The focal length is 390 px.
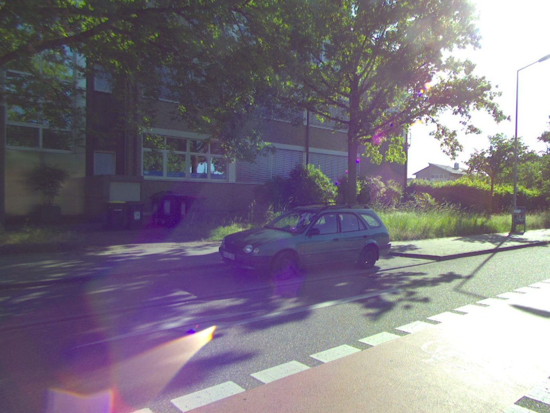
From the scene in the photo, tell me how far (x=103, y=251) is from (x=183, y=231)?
148 inches

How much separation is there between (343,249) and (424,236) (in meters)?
7.81

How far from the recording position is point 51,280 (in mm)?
7170

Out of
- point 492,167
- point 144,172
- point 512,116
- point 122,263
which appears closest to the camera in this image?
point 122,263

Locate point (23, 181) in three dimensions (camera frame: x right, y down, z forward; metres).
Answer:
(-9.95, -0.94, 16.68)

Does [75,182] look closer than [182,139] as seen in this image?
Yes

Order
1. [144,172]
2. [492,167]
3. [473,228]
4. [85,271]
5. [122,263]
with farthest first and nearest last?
[492,167]
[144,172]
[473,228]
[122,263]
[85,271]

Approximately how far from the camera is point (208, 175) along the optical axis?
2162 centimetres

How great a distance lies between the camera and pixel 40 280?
7.07 m

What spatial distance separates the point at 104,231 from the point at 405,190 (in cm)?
2409

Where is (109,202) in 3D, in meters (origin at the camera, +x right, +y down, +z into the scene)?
(-5.90, -0.12, 14.79)

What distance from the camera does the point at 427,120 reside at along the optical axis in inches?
706

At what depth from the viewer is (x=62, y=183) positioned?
17402 mm

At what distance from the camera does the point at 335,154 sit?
26.7m

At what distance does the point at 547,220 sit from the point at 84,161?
82.7 feet

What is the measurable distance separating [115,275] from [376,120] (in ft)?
37.2

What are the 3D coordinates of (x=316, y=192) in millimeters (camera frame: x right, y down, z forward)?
(1900, -609, 17689)

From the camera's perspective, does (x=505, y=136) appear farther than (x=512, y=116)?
Yes

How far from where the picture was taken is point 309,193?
1774 centimetres

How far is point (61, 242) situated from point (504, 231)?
18038 mm

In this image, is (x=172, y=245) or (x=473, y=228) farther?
(x=473, y=228)

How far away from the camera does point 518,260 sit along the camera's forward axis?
10141 mm

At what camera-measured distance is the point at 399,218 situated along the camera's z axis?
51.6ft
